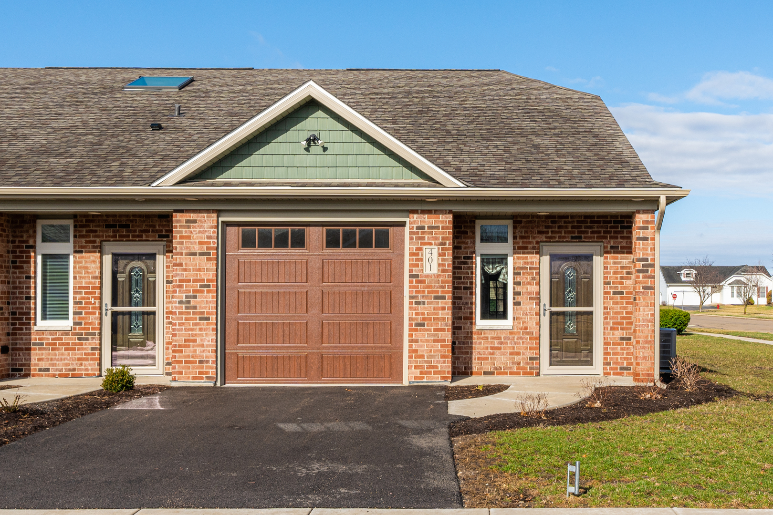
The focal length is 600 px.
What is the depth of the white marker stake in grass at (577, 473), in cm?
466.8
